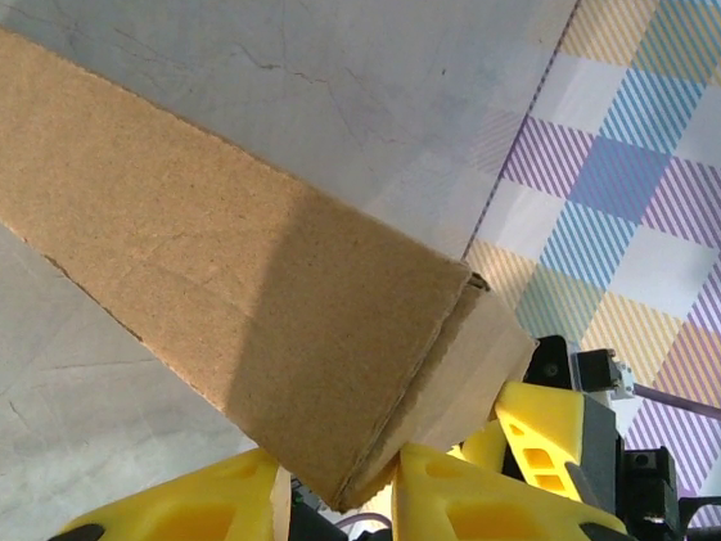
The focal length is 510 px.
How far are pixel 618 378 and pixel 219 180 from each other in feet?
0.927

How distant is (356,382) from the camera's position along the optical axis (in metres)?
0.076

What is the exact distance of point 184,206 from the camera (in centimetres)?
9.2

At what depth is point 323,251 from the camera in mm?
80

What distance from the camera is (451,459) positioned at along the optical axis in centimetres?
8.2

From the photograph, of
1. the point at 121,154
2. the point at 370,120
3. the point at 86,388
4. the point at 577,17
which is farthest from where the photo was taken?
the point at 577,17

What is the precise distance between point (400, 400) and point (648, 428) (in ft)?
2.084

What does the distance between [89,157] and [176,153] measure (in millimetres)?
24

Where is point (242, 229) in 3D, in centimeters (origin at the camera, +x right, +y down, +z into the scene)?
(-2.0, -0.7, 8.6)

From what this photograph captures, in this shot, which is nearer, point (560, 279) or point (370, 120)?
point (370, 120)

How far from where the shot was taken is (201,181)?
0.298 feet

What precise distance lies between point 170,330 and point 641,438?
0.648 metres

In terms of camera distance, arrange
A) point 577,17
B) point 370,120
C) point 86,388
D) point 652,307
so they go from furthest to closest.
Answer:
point 577,17
point 652,307
point 370,120
point 86,388

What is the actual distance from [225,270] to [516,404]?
163 millimetres

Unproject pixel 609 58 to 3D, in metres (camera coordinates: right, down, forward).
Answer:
(0.314, -0.267, 0.653)

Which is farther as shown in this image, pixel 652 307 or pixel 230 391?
pixel 652 307

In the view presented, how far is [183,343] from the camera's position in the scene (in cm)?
8.9

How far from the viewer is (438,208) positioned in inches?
19.14

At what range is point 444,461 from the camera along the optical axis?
81 mm

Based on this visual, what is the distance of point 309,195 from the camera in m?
0.082

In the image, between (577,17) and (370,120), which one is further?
(577,17)

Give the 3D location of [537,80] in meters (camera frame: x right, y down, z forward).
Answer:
(0.205, -0.220, 0.597)

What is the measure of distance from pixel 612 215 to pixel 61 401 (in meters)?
0.630
